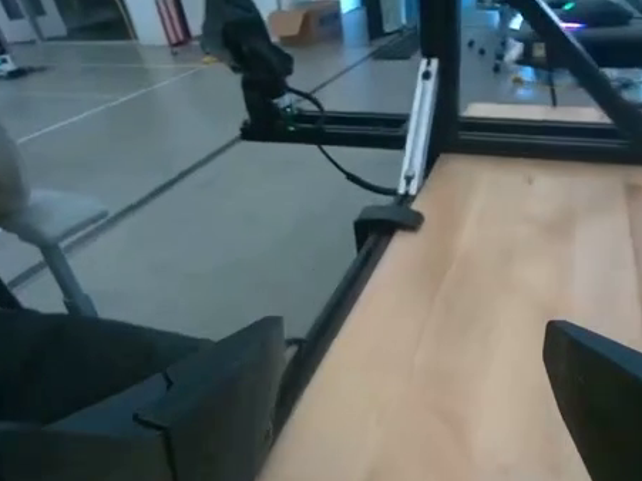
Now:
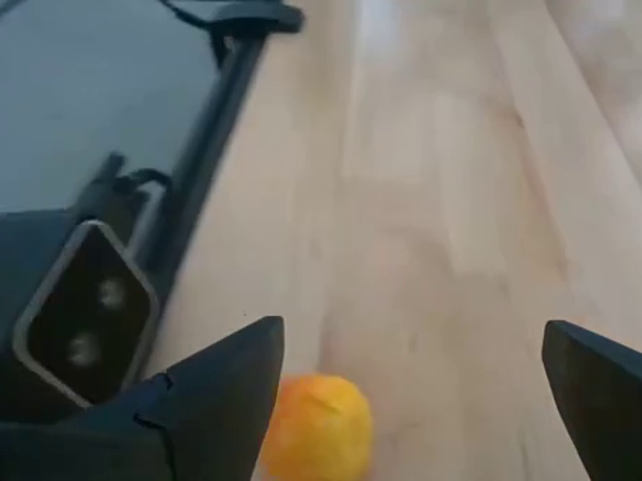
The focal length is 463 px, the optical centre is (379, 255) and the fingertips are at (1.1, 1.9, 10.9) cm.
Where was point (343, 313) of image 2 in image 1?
[386, 472]
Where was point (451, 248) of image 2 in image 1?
[477, 435]
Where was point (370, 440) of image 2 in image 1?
out of view
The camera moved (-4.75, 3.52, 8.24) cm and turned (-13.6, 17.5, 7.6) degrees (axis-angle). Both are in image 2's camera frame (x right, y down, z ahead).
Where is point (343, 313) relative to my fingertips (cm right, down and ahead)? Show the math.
In image 1: (386, 472)
Lens distortion: small
With the camera's turn undone = (386, 472) rotated by (13.6, -17.5, -7.6) degrees = (267, 360)
Disparity in x = 267 - 343 = -76 px
Pixels from centre = 267 - 379 = -112 px
Depth = (focal length × move right - pixels from centre × move ahead) / disparity = (463 × (-4.75) - (-112) × 8.24) / (-76) = (-2199.25 - (-922.88)) / (-76) = -1276.37 / (-76) = 16.8 cm
Right of the camera = (x - centre x) × depth / focal length = (343 - 379) × 16.8 / 463 = -1.3 cm
Down from the camera = (y - centre y) × depth / focal length = (313 - 255) × 16.8 / 463 = 2.1 cm
Offset = (right, down, depth) - fingertips = (-1.3, 2.1, 16.8) - (1.1, 1.9, 10.9) = (-2.4, 0.2, 5.9) cm
Would closing now pinch that exact spot? no
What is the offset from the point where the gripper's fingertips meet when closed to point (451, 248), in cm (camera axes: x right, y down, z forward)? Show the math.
In image 1: (477, 435)
Lens distortion: small
With the camera's turn undone = (477, 435) rotated by (13.6, -17.5, -7.6) degrees = (346, 310)
Disparity in x = 346 - 451 = -105 px
Pixels from centre = 346 - 379 = -33 px
Depth = (focal length × move right - pixels from centre × move ahead) / disparity = (463 × (-4.75) - (-33) × 8.24) / (-105) = (-2199.25 - (-271.92)) / (-105) = -1927.33 / (-105) = 18.4 cm
Right of the camera = (x - centre x) × depth / focal length = (451 - 379) × 18.4 / 463 = 2.9 cm
Down from the camera = (y - centre y) × depth / focal length = (248 - 255) × 18.4 / 463 = -0.3 cm
Offset = (right, down, depth) - fingertips = (2.9, -0.3, 18.4) - (1.1, 1.9, 10.9) = (1.8, -2.2, 7.5) cm
Would closing now pinch that exact spot? no
